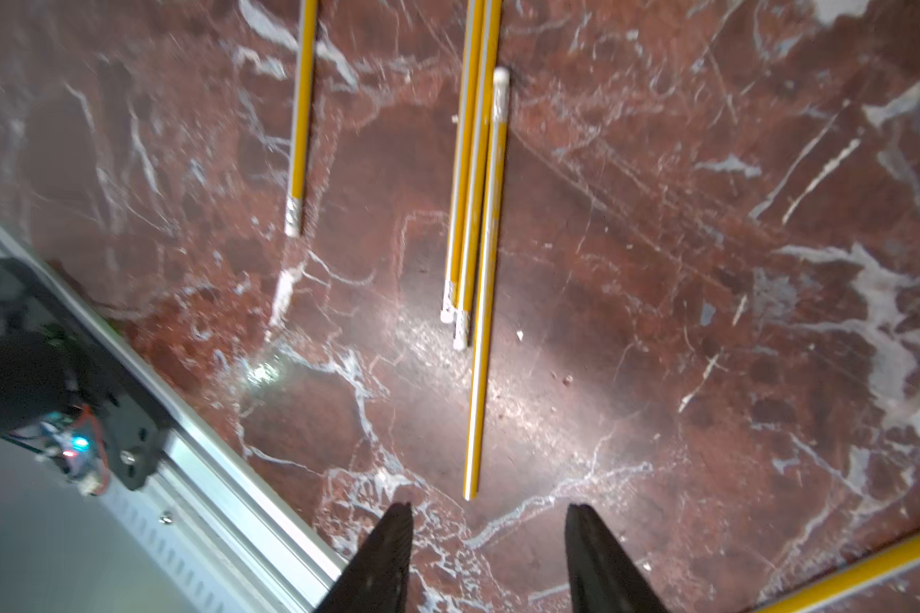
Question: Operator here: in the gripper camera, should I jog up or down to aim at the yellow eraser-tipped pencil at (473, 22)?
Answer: Go up.

